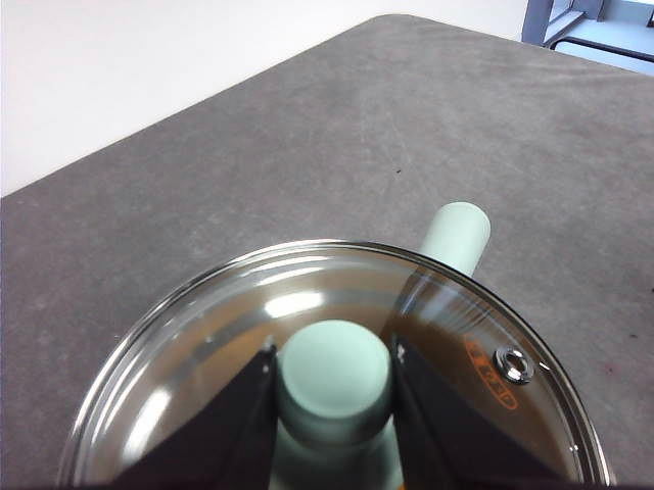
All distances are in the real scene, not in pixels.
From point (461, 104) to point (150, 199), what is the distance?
37.0 cm

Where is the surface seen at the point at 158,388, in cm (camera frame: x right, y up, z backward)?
(-5.9, -4.8, -15.7)

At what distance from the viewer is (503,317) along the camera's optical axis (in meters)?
0.167

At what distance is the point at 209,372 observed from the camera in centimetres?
16.3

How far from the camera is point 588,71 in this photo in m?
0.602

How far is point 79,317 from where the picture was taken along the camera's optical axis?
0.357 meters

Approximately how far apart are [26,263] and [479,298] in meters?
0.392

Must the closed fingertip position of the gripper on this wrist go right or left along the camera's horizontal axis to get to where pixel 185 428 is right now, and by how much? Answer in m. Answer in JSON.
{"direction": "left", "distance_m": 0.027}

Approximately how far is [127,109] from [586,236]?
49.0 centimetres

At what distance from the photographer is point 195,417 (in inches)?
3.37

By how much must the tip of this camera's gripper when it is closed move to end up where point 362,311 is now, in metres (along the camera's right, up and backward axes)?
(0.010, 0.004, -0.054)

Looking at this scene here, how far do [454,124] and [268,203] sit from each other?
0.239 metres

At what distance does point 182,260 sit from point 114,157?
0.191 meters

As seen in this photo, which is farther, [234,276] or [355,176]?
[355,176]

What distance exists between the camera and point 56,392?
313 mm

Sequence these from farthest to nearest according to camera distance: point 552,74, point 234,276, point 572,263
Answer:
point 552,74 → point 572,263 → point 234,276

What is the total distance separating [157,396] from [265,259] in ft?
0.200

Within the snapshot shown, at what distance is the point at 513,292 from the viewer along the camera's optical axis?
1.178 ft

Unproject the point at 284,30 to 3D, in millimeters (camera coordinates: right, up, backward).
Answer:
(-69, 297, -642)

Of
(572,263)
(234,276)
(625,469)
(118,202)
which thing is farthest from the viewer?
(118,202)

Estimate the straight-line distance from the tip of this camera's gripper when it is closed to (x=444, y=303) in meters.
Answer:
0.064

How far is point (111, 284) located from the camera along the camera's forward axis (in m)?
0.380

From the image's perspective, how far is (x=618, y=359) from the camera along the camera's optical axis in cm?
31.7

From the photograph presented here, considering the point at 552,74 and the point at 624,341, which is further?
the point at 552,74

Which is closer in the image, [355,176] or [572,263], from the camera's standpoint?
[572,263]

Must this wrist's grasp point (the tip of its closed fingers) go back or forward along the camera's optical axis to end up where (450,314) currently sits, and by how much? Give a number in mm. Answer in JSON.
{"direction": "forward", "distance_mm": 47}

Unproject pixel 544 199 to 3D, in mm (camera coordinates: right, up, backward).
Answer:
(195, 43, -433)
